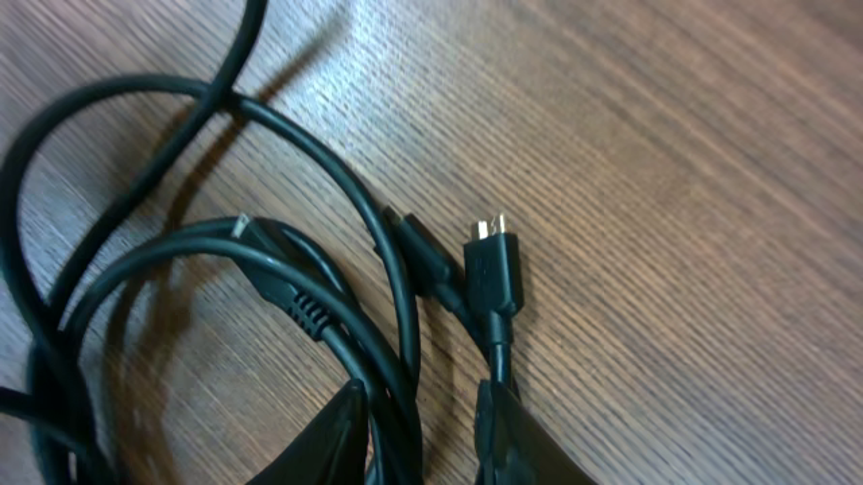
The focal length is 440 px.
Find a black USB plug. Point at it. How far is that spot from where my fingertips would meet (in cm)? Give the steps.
Where the fingertips would meet: at (426, 402), depth: about 9.5 cm
Black USB plug: at (492, 263), depth: about 11.5 cm
Ahead = object depth - fingertip depth = 11.5 - 9.5 = 2.0 cm
Right of the fingertips: about 1.7 cm
Down from the fingertips: about -2.9 cm
Distance = sqrt(ahead^2 + right^2 + down^2) = sqrt(2.0^2 + 1.7^2 + (-2.9)^2) = 3.9 cm
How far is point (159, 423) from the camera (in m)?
0.138
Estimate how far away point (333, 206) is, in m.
0.134
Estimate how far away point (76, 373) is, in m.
0.130
